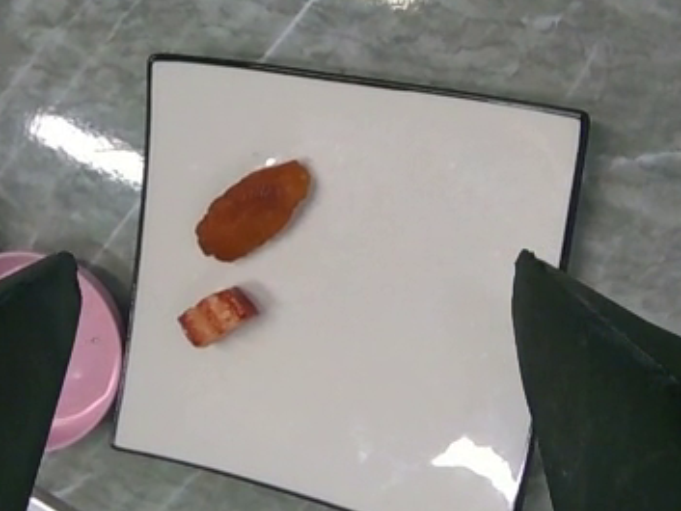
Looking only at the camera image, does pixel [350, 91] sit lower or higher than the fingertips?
Pixel [350, 91] is higher in the camera image.
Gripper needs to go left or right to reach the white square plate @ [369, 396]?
Right!
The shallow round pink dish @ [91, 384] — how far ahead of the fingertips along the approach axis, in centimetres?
Still 10.3 centimetres.
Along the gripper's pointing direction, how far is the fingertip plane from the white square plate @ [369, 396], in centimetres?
7.7 centimetres forward.
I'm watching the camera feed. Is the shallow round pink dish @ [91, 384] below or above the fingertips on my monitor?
In the image, the shallow round pink dish @ [91, 384] is below the fingertips.
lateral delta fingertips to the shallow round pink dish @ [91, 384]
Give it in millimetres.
124 millimetres to the left, more or less.
